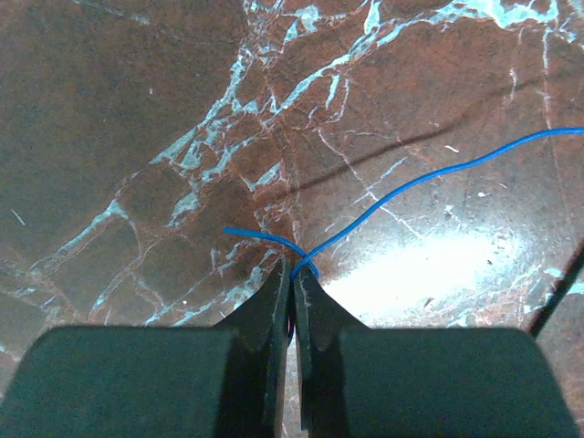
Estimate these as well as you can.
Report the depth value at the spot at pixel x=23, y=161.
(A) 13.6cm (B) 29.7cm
A
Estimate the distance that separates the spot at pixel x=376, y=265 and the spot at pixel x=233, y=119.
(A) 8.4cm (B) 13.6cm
A
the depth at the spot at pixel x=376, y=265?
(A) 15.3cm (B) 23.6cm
A
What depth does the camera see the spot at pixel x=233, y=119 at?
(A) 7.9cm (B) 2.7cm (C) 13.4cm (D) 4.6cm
C
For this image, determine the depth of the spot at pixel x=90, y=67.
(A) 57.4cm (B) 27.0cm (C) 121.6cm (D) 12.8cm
D
